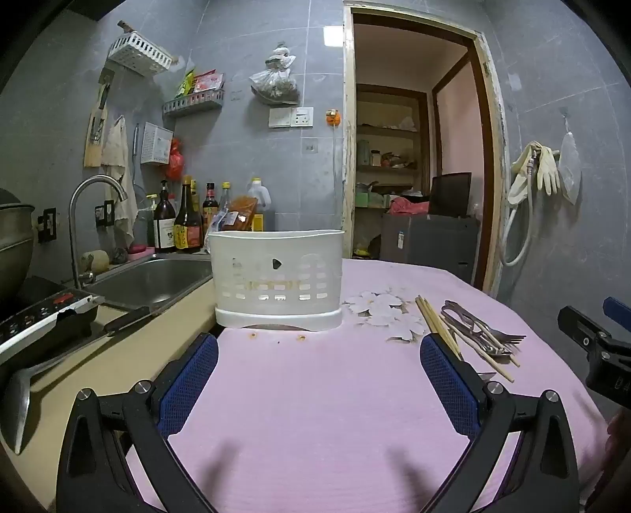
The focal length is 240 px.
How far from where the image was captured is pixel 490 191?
89.3 centimetres

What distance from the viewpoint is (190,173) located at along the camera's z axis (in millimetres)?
880

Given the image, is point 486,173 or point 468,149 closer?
point 486,173

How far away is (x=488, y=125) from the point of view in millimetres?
798

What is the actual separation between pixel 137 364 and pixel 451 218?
148.3 cm

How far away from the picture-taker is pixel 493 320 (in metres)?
0.322

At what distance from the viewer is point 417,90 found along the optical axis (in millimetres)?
1706

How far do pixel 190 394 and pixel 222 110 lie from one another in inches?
42.13

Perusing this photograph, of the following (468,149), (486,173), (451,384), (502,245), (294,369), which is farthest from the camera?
(468,149)

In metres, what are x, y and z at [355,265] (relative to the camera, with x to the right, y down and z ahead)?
(0.102, -0.002, 0.629)

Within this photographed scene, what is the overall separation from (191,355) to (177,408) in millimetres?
24

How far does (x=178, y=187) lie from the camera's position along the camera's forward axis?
0.871 metres

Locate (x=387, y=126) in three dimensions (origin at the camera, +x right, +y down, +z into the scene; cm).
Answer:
(65.7, -129.4, 190.7)

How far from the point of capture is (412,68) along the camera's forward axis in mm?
1615

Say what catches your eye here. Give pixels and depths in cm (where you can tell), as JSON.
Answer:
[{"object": "pink cloth", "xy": [307, 394], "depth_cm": 19.8}, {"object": "ladle", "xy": [20, 398]}, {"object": "faucet", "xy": [73, 223]}, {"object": "induction cooker", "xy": [39, 312]}, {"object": "white slotted utensil holder", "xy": [276, 276], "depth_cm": 30.0}, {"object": "steel sink", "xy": [154, 276], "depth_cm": 66.5}]

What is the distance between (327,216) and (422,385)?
765mm

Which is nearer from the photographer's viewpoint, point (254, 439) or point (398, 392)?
point (254, 439)

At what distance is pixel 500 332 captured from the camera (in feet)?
0.934
